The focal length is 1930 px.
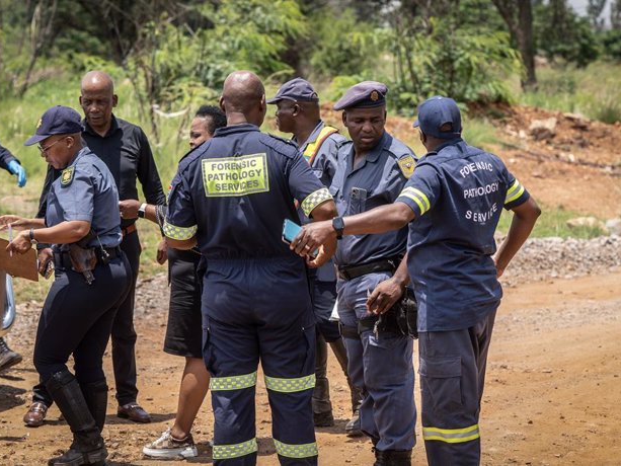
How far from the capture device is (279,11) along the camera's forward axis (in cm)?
3870

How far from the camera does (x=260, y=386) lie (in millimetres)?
13773

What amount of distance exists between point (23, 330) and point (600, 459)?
24.9 ft

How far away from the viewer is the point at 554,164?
31076 millimetres

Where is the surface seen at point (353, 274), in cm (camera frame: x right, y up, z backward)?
(21, -20, -950)

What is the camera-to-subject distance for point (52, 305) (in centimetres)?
953

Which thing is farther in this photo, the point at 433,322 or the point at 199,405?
the point at 199,405

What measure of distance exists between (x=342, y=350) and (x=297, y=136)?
1.28 metres

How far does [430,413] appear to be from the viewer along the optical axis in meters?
8.29

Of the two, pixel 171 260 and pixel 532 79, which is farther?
pixel 532 79

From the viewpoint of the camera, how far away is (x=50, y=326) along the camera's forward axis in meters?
9.56

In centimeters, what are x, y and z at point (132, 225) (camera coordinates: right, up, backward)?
(-109, 5, -1174)

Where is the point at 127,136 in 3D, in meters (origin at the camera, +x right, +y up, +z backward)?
(-1.13, 0.59, -11.85)

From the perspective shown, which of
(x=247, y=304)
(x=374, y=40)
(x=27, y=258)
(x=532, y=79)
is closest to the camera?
(x=247, y=304)

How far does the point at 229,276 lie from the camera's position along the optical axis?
8172 millimetres

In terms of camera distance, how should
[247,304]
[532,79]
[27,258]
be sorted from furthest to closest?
[532,79] → [27,258] → [247,304]

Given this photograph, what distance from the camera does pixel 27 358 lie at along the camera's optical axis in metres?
15.3

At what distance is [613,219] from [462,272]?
1702 centimetres

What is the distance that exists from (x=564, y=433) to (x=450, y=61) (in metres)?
23.7

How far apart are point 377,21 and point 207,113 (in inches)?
2035

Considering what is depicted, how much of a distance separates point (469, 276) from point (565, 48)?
62363 millimetres

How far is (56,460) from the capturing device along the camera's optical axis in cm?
985

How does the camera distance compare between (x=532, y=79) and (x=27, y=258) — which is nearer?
(x=27, y=258)
